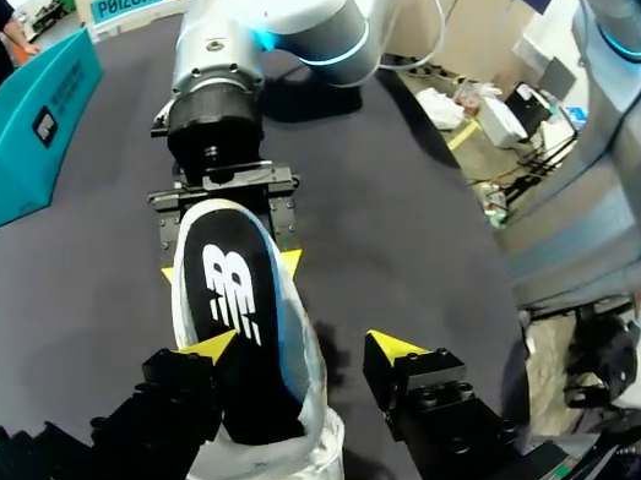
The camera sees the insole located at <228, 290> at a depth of 0.140 m.
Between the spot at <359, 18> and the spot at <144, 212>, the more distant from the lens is the spot at <144, 212>.
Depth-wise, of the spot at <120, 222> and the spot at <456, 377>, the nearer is the spot at <456, 377>.
